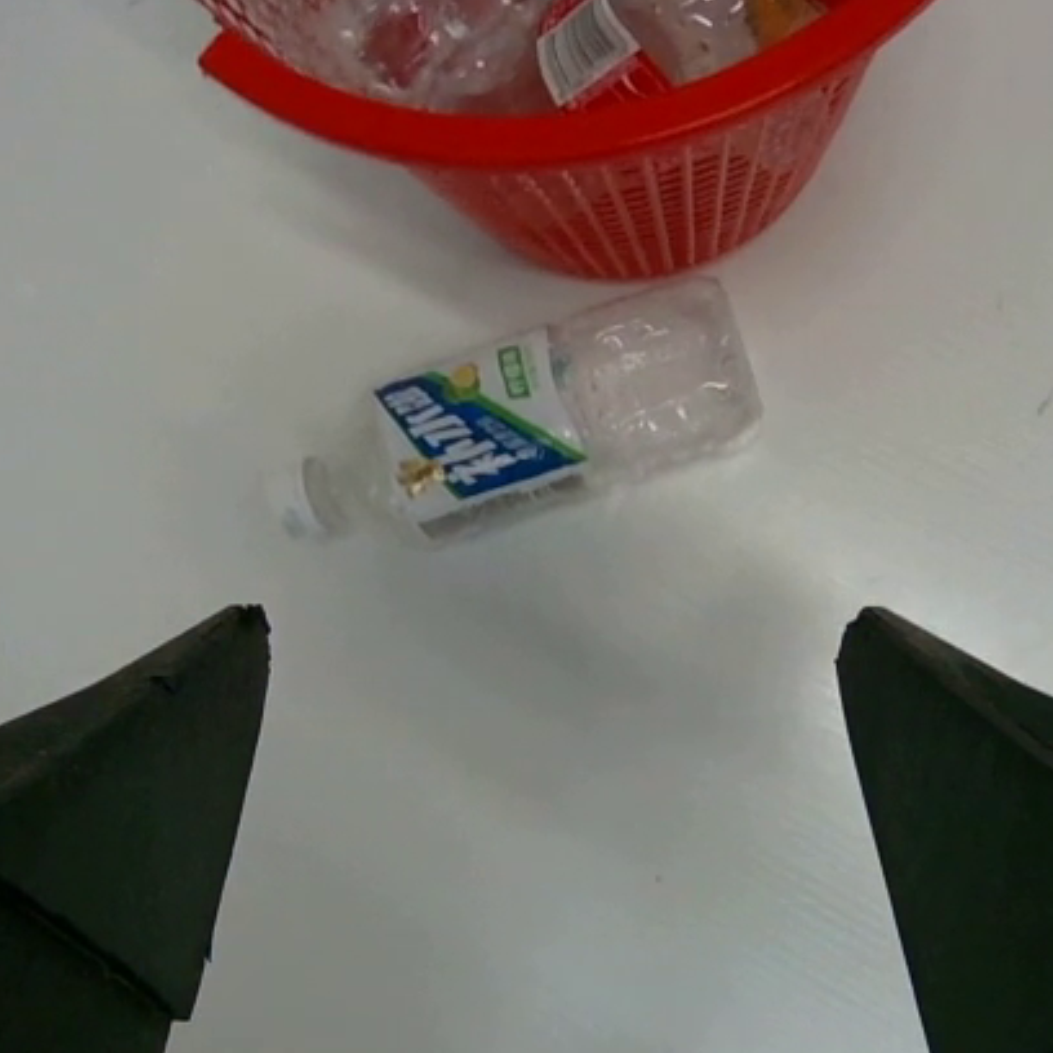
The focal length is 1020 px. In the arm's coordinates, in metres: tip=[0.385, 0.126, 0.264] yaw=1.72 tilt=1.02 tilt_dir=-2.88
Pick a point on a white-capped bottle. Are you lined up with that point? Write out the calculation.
White-capped bottle: pixel (566, 411)
Where the gripper would land, going straight down: (680, 637)
Offset right in the picture ~ -0.035 m
Offset up in the picture ~ 0.082 m
Picture right, in the arm's axes = (cos(yaw), sin(yaw)) = (cos(1.72), sin(1.72)) = (-0.149, 0.989)
Picture up, in the arm's axes = (-sin(yaw), cos(yaw)) = (-0.989, -0.149)
Move = offset right * picture right + offset up * picture up = -0.035 * (-0.149, 0.989) + 0.082 * (-0.989, -0.149) = (-0.076, -0.047) m
New position = tip + move = (0.385, 0.126) + (-0.076, -0.047) = (0.309, 0.079) m
Length of the move = sqrt((-0.076)**2 + (-0.047)**2) = 0.089 m
Lined up (within 0.02 m)? 0.089 >= 0.02, so no
